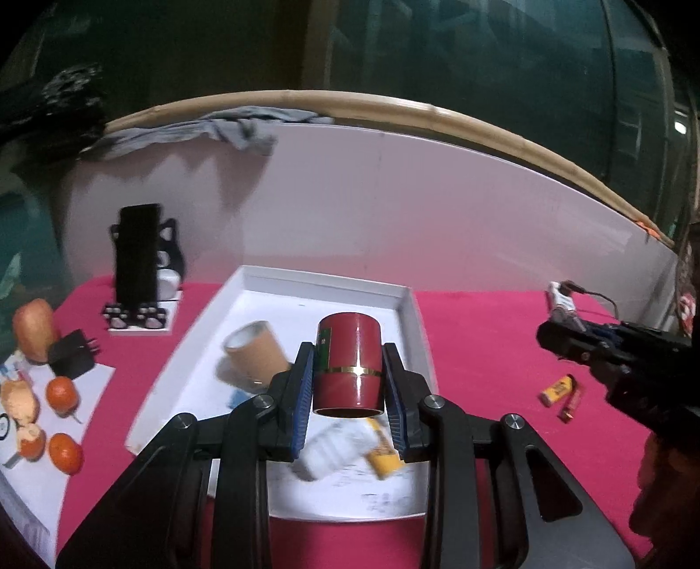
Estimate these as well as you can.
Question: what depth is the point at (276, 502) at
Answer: 157 mm

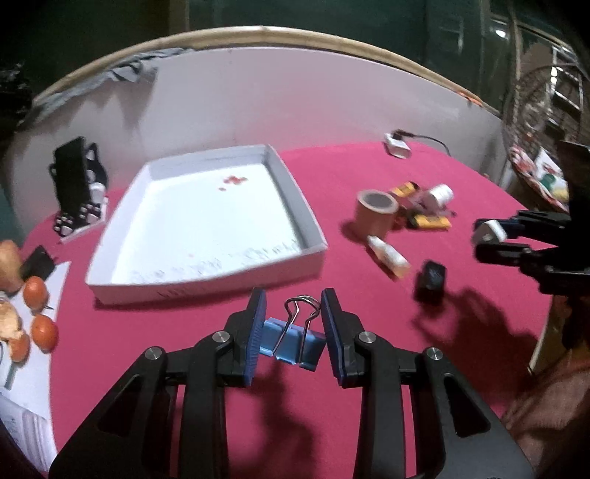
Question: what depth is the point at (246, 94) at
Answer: 385 mm

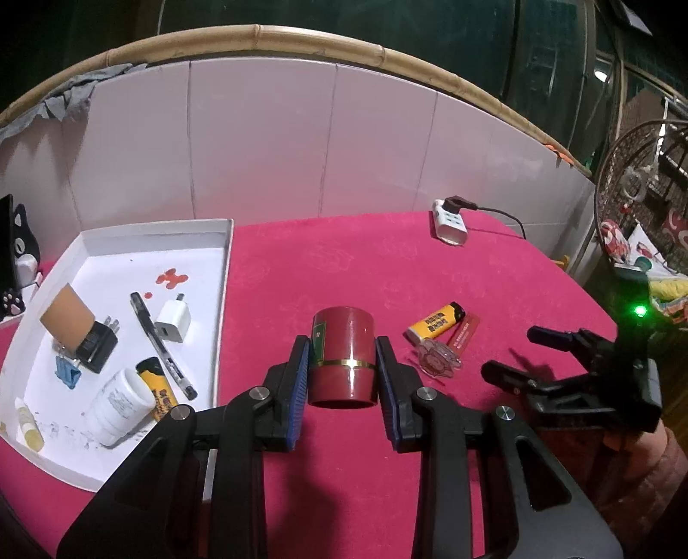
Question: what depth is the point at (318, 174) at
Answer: 380 mm

